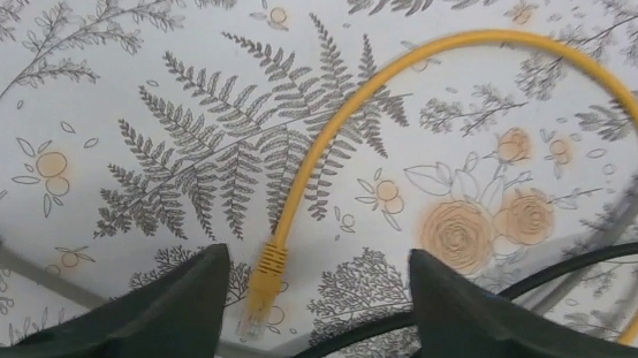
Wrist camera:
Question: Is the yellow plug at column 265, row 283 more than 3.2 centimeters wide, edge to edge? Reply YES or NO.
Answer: NO

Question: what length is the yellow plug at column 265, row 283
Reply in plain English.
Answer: Somewhere around 4.8 centimeters.

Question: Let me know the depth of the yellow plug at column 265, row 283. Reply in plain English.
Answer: The yellow plug at column 265, row 283 sits about 20.0 centimeters away.

